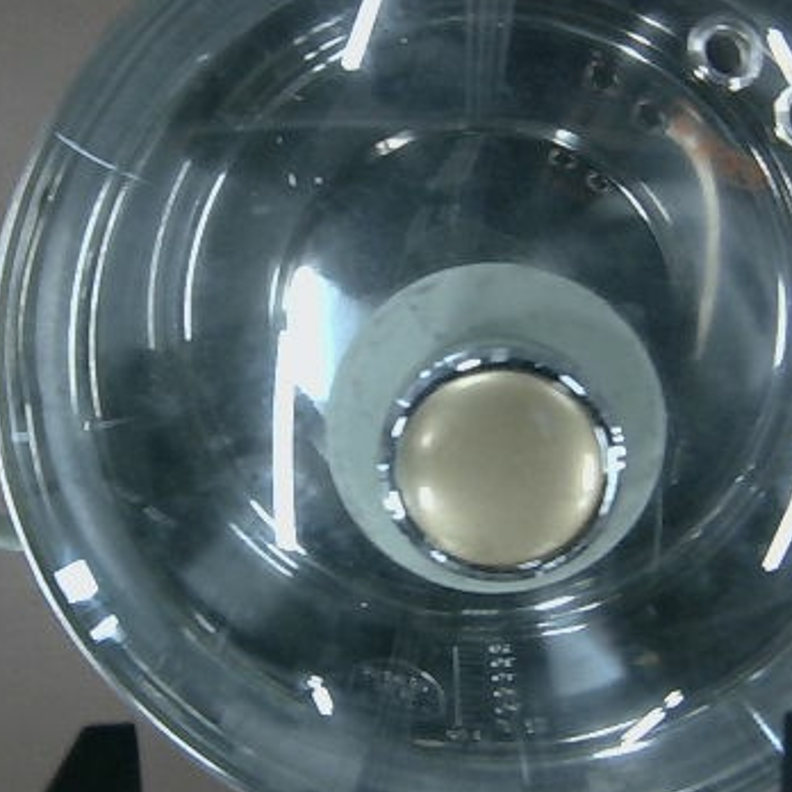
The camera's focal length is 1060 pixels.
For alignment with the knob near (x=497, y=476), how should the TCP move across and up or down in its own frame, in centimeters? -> Move the gripper 1.0 cm right and 3.3 cm up.
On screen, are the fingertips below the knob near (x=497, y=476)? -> Yes.
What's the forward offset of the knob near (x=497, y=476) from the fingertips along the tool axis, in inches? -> The knob near (x=497, y=476): 1.4 in.
